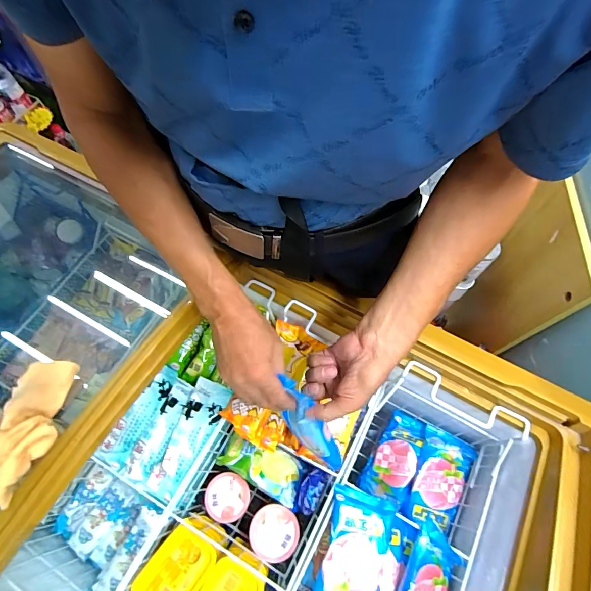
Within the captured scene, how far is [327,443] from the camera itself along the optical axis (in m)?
0.480

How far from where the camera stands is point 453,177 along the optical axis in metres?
0.373

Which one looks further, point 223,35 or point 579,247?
point 579,247

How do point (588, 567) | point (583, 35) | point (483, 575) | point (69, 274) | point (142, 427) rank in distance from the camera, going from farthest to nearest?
point (69, 274), point (142, 427), point (483, 575), point (588, 567), point (583, 35)

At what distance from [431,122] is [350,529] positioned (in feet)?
1.782

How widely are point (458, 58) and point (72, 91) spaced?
0.326 meters

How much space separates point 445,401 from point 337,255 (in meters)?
0.286

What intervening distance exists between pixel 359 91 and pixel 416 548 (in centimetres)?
60.7

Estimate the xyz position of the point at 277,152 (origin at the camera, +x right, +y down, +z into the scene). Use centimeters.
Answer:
(-1.4, -10.6, 27.1)

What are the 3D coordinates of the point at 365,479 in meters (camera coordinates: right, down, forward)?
(0.136, 0.354, 0.703)

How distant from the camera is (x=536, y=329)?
2.414 feet

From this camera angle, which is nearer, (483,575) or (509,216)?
(509,216)

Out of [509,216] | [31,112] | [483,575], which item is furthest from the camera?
[31,112]

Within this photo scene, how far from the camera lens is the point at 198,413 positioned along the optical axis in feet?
2.002

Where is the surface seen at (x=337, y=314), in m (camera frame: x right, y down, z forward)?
(0.067, 0.031, 0.589)

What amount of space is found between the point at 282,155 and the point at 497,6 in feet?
0.486

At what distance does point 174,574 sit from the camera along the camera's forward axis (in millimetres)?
554

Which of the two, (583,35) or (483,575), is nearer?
(583,35)

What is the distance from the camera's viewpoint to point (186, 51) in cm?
21.0

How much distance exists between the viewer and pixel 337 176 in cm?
27.4

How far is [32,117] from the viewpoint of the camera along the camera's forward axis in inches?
48.32

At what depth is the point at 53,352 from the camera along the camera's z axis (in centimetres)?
69.2

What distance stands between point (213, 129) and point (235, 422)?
0.460m
